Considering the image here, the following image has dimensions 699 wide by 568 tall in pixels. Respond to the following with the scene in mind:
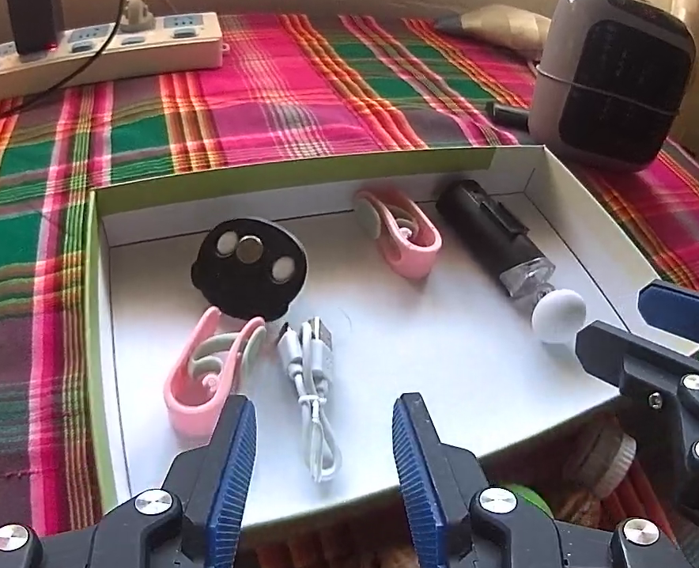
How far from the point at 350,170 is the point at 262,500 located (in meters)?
0.150

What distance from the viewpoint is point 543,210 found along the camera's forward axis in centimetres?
27.0

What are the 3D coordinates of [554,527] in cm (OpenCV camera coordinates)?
(3.5, 4.1, 7.0)

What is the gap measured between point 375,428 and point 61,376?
0.402 ft

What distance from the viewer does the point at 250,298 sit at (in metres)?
0.187

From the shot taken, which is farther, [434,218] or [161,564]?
[434,218]

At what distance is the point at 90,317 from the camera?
14.3 cm

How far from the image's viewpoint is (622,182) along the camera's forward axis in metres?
0.327

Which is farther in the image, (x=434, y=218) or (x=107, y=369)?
(x=434, y=218)

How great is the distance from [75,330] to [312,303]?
10.1 cm

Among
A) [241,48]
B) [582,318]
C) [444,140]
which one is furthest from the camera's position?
[241,48]

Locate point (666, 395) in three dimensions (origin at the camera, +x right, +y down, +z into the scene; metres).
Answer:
(0.089, 0.031, 0.114)

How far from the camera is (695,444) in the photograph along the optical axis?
3.48 inches

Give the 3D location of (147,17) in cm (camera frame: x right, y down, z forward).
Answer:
(-16.4, -22.1, 33.4)

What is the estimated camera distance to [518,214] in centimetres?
26.8

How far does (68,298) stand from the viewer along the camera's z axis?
0.186 m

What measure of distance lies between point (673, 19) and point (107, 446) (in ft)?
1.296

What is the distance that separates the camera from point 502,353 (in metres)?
0.202

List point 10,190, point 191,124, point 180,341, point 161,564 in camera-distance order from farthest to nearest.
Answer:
1. point 191,124
2. point 10,190
3. point 180,341
4. point 161,564

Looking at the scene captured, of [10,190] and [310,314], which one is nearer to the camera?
[310,314]

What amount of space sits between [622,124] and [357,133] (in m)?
0.190

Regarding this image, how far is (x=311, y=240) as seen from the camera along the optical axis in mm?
227

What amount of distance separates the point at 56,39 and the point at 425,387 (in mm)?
365
